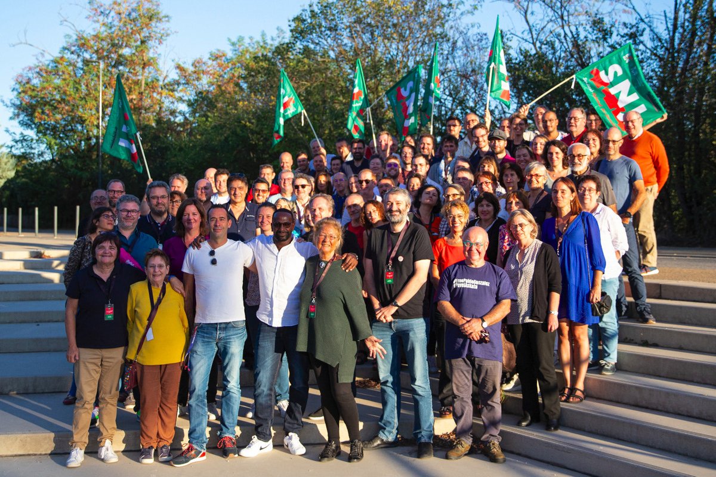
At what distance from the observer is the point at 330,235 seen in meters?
5.47

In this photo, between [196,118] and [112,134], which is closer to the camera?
[112,134]

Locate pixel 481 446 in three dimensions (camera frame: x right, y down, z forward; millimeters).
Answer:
(1052, 1771, 5660)

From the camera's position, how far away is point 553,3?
20.4m

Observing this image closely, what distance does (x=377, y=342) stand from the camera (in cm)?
558

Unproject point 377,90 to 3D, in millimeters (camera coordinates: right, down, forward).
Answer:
(711, -5278, 23719)

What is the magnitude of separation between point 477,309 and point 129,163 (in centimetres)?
2759

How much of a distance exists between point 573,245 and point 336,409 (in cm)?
252

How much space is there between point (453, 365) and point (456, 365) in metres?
0.04

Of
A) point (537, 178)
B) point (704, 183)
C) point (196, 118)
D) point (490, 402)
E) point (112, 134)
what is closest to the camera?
point (490, 402)

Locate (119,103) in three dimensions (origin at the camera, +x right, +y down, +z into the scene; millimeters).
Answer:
(-3885, -2202, 10859)

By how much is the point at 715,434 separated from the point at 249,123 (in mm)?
21736

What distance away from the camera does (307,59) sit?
83.5ft

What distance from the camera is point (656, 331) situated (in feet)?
22.4

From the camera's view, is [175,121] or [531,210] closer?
[531,210]

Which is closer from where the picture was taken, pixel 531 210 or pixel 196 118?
pixel 531 210

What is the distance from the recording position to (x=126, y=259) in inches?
231

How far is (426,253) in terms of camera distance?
568cm

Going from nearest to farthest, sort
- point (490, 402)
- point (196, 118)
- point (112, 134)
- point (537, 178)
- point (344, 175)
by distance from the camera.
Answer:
1. point (490, 402)
2. point (537, 178)
3. point (344, 175)
4. point (112, 134)
5. point (196, 118)

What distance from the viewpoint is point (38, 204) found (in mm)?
32875

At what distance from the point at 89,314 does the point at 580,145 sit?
16.2ft

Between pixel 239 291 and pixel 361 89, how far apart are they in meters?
8.20

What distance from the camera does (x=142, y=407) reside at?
5559 mm
